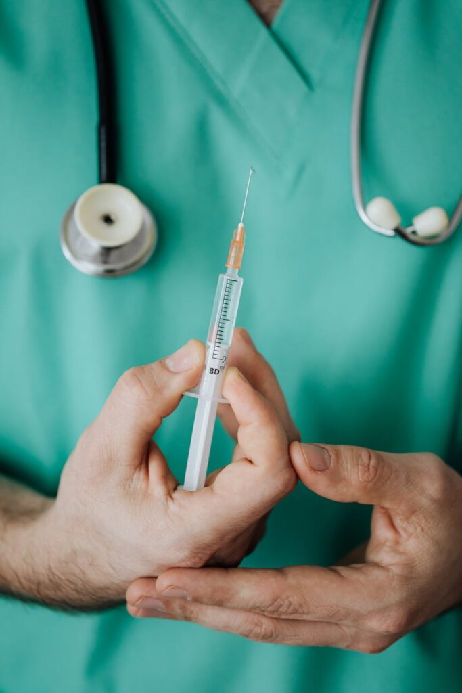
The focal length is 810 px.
(1) distance from camera to the syringe needle? I need it in m. Digits only.
Solution: 0.358
(2) In the real world, how wide is the stethoscope chest piece? I need it in m. Digits only.
Solution: 0.043
(3) Length of the syringe needle (longest side)? I need it in m. Digits only.
Solution: 0.024
(4) How long is the clear plastic barrel at (219, 336)? I need it in m. Digits only.
Solution: 0.055
(5) How far would I have to move to get from the stethoscope chest piece at (108, 231) to the syringe needle at (247, 193) in a straight line? I need it in m. Digits only.
Solution: 0.064
(6) How far does the syringe extend at its longest? I need it in m. Digits only.
Solution: 0.137
